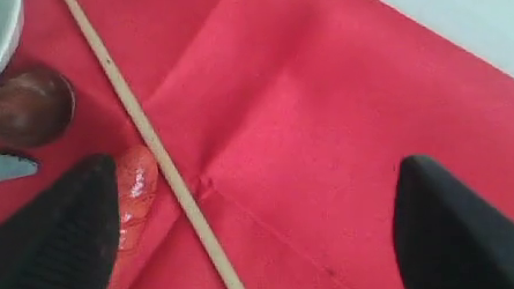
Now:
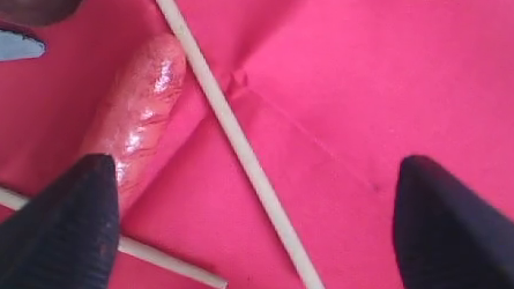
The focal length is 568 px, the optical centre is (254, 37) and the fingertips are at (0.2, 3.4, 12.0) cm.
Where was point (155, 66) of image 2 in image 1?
[130, 174]
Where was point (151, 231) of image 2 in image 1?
out of view
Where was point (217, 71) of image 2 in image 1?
[186, 176]
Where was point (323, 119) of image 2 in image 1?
[280, 213]
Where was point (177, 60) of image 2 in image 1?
[149, 168]
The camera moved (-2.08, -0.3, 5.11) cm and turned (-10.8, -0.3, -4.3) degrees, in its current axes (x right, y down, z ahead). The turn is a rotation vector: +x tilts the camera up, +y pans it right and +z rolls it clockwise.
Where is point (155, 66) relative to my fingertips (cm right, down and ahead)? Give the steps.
In image 1: (130, 174)
Lens distortion: small
Corrected for the turn = (130, 174) rotated by (10.8, 0.3, 4.3) degrees = (131, 55)
Disparity in x = 131 − 155 = -24 px
Pixels from centre = 131 − 254 = -123 px
Depth = (focal length × move right − pixels from centre × move ahead) ÷ disparity = (568 × (-2.08) − (-123) × 5.11) ÷ (-24) = (-1181.44 − (-628.53)) ÷ (-24) = -552.91 ÷ (-24) = 23.0 cm
Right of the camera = (x − centre x) × depth ÷ focal length = (155 − 254) × 23.0 ÷ 568 = -4.0 cm
Down from the camera = (y − centre y) × depth ÷ focal length = (66 − 37) × 23.0 ÷ 568 = 1.2 cm
From the fingertips = (right, down, depth) − fingertips = (-4.0, 1.2, 23.0) − (0.2, 3.4, 12.0) = (-4.2, -2.2, 11.0) cm
If I closed now, would that point be between the fingertips? no
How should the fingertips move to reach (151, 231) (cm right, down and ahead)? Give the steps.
In image 1: out of view, so can't triangulate
Estimated depth ≈ 24.9 cm
Right of the camera = (x − centre x) × depth ÷ focal length = (151 − 254) × 24.9 ÷ 568 = -4.5 cm
Down from the camera = (y − centre y) × depth ÷ focal length = (231 − 37) × 24.9 ÷ 568 = 8.5 cm
From the fingertips = (right, down, depth) − fingertips = (-4.5, 8.5, 24.9) − (0.2, 3.4, 12.0) = (-4.7, 5.1, 12.9) cm
If I closed now, would that point be between the fingertips? no
